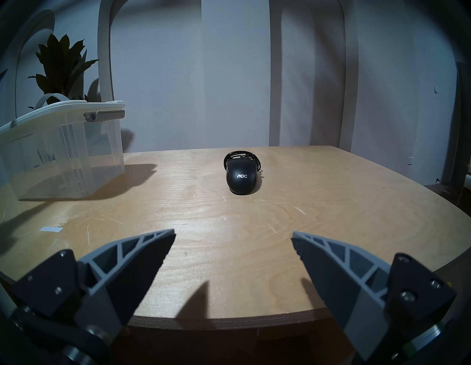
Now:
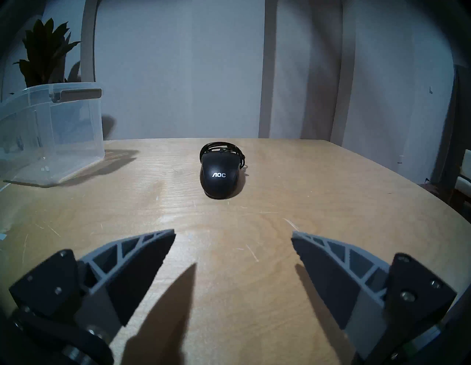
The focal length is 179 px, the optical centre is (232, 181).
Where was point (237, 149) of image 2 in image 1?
[255, 156]
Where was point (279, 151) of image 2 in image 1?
[289, 157]
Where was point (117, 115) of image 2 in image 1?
[135, 129]
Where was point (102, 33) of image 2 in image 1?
[117, 51]
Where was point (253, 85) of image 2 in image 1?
[262, 96]
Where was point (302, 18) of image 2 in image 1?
[306, 28]
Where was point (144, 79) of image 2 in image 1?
[160, 95]
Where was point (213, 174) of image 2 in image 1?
[238, 176]
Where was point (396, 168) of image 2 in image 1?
[407, 169]
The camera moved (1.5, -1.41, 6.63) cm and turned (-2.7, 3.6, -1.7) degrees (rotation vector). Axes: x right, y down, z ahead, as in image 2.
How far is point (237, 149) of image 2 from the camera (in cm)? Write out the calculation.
Match in image 1: (255, 156)
Lens distortion: small
With the camera's turn undone = (255, 156) rotated by (2.7, -3.6, 1.7) degrees = (245, 148)
Disparity in x = 245 − 237 = 8 px, too small to triangulate
Depth ≈ 29.1 cm
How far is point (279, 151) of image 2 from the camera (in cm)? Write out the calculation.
Match in image 1: (289, 157)
Lens distortion: small
With the camera's turn undone = (289, 157) rotated by (2.7, -3.6, 1.7) degrees = (278, 150)
Disparity in x = 278 − 279 = -1 px, too small to triangulate
Depth ≈ 45.0 cm
